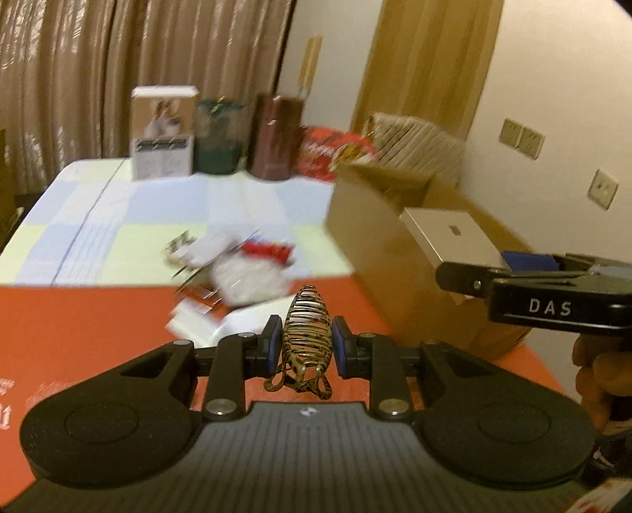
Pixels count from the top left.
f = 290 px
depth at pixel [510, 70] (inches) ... 27.6
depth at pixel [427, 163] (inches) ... 34.0
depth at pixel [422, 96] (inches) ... 30.7
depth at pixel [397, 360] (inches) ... 3.3
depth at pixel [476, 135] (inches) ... 35.7
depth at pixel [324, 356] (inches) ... 5.0
